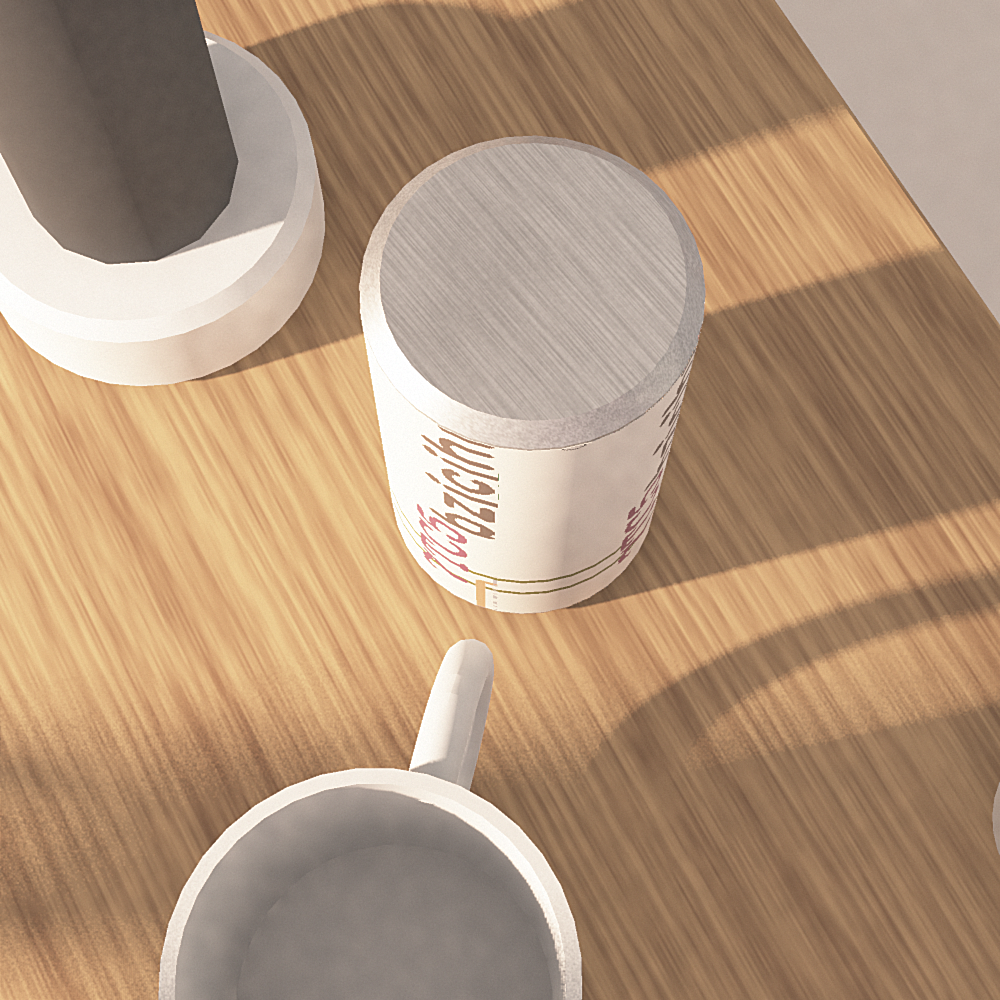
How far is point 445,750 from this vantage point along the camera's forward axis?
13.89 inches

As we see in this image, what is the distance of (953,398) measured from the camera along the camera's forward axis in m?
0.459

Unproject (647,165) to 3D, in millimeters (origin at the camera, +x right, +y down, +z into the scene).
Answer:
(40, -91, 481)

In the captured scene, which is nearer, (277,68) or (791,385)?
(791,385)

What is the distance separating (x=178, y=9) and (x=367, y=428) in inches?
4.98

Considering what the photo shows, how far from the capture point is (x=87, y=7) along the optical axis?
1.110ft

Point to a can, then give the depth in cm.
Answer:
(529, 364), 32.9 cm

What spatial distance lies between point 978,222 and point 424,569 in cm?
118.4

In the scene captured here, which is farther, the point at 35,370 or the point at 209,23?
the point at 209,23

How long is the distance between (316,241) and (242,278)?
33 mm

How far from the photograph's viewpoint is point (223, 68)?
450mm

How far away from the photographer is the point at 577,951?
330 millimetres

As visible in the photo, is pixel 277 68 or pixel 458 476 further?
pixel 277 68

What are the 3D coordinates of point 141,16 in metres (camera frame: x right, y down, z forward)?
(-0.071, -0.096, 0.352)

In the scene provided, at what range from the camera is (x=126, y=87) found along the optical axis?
0.366m

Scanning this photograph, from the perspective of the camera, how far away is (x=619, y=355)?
12.98 inches

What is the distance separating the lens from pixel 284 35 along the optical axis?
0.494m

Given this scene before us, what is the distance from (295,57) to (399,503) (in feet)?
0.496
